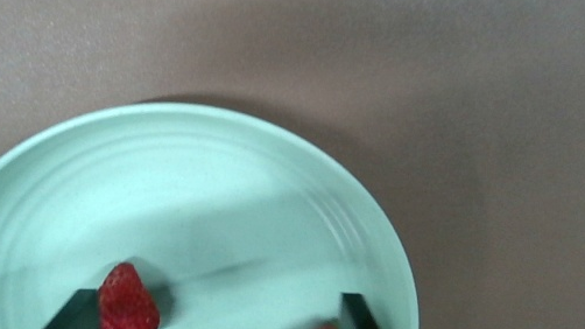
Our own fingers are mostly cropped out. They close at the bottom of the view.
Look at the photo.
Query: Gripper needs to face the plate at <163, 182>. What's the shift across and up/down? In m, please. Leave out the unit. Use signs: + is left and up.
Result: +0.025, +0.047
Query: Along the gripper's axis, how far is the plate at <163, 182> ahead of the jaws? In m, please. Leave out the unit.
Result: 0.027
